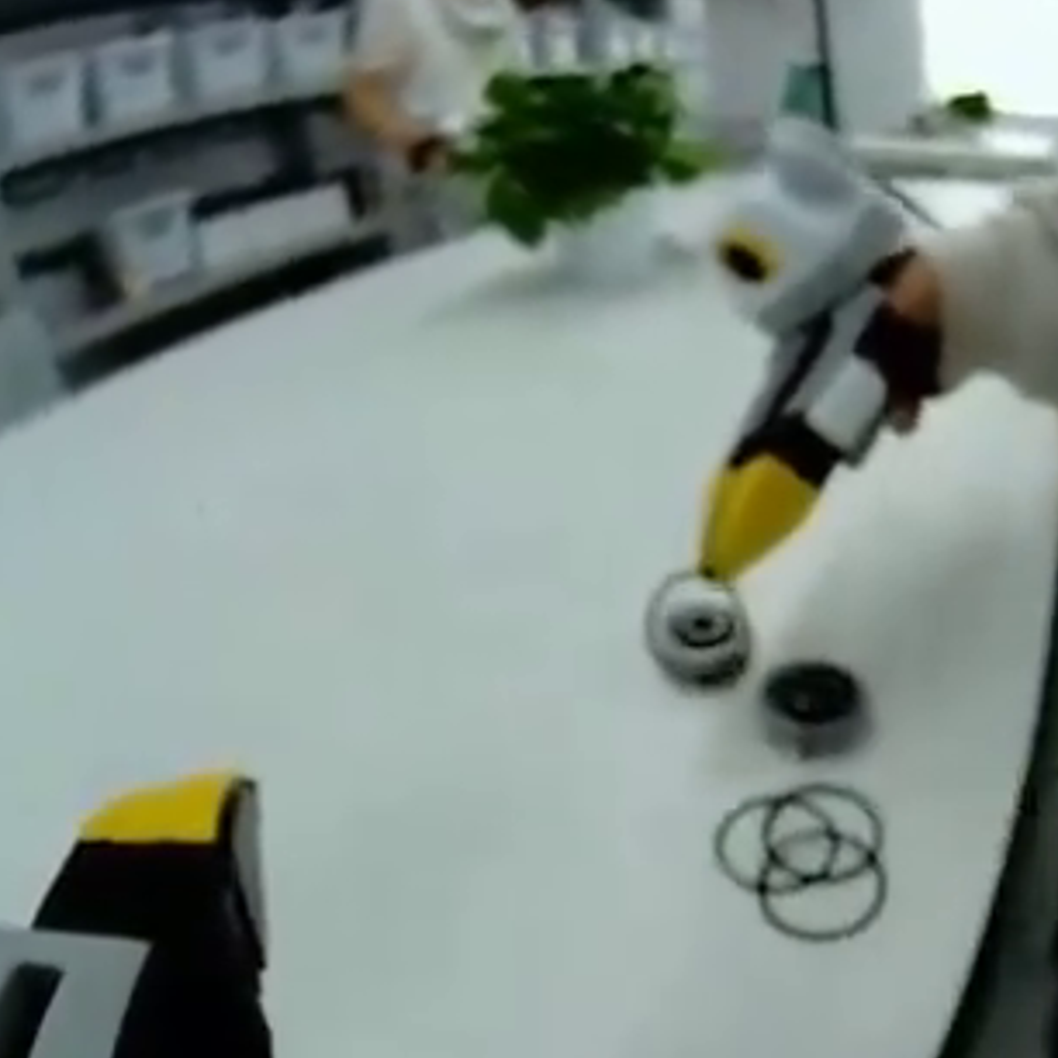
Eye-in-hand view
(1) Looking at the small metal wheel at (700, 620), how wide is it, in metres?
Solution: roughly 0.048 m
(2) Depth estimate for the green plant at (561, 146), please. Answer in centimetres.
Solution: roughly 87.2 cm
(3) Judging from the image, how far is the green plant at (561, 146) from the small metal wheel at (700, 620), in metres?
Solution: roughly 0.720 m
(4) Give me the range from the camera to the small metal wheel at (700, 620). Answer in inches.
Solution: roughly 12.8 in
